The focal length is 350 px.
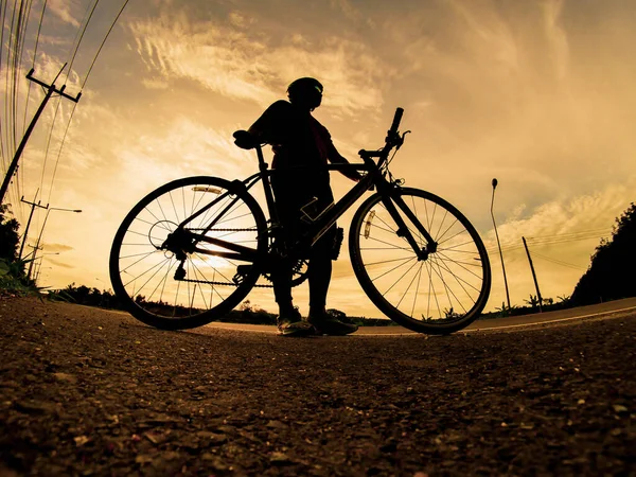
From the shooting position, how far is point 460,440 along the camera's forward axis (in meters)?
1.03

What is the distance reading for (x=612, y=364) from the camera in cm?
139

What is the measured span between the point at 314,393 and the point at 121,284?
2470 millimetres

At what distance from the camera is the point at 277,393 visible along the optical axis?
151 centimetres

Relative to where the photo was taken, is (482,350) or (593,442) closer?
(593,442)

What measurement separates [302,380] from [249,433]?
62cm

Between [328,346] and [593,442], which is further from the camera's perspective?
[328,346]

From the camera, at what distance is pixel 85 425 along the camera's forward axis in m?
1.03

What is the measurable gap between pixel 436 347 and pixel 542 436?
1.43 m

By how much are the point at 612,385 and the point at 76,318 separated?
3.35 meters

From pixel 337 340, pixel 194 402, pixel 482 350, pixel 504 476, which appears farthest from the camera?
pixel 337 340

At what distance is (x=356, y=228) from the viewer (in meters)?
3.11

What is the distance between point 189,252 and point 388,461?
2636 millimetres

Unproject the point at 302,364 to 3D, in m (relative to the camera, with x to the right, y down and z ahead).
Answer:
(-0.09, 0.74, 2.05)

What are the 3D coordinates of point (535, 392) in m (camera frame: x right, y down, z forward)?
(0.79, 0.56, 1.27)

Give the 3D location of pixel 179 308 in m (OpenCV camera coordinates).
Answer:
(-1.67, 0.85, 4.22)

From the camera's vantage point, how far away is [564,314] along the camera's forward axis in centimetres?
514

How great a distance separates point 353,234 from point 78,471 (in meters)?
2.48

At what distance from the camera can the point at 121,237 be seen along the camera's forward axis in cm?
328

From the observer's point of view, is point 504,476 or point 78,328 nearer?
point 504,476

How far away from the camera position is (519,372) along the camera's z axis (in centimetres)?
152

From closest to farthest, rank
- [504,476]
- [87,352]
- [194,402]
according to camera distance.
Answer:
[504,476], [194,402], [87,352]

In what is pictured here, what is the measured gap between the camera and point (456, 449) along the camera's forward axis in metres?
0.98
